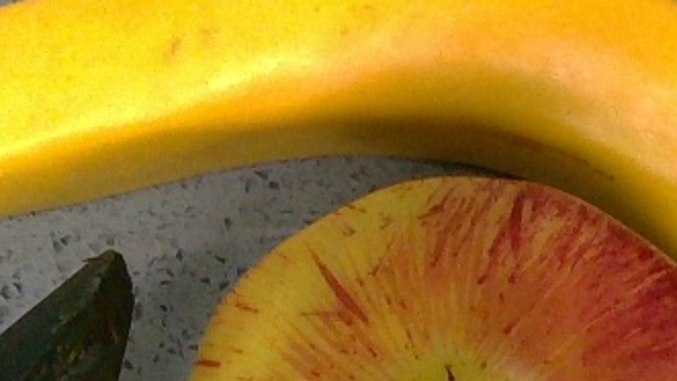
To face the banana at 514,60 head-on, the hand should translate 0.5 inches to the right and 0.4 inches up.
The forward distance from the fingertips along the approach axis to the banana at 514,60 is 1.4 inches.
